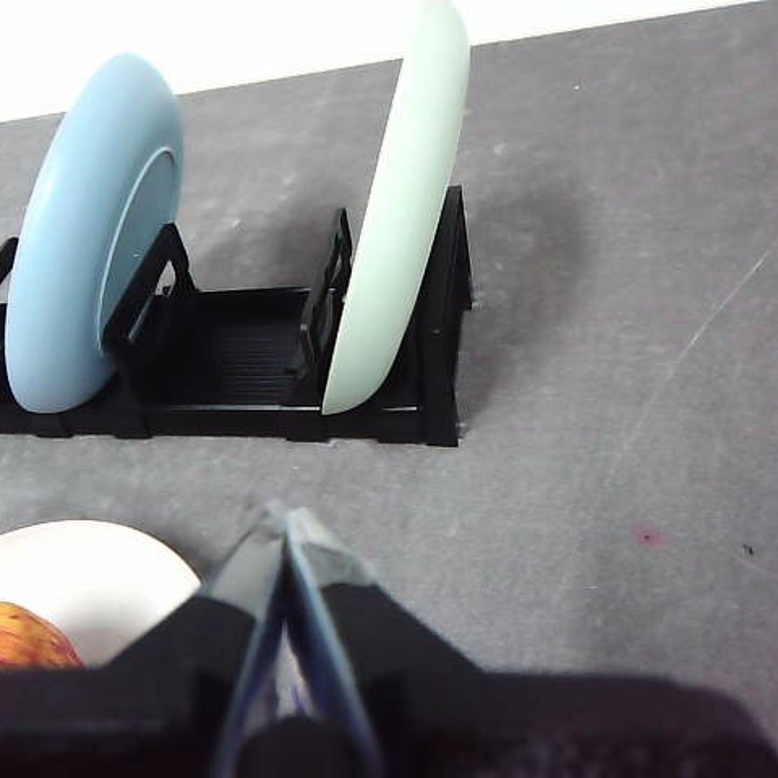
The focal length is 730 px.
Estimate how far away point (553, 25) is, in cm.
65.1
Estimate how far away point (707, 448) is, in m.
0.329
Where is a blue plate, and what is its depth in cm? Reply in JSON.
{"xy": [106, 193], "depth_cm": 32.1}
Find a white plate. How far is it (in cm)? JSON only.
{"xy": [99, 579], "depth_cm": 35.0}
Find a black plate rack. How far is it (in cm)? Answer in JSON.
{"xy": [214, 363], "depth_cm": 45.5}
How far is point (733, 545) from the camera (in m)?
0.296
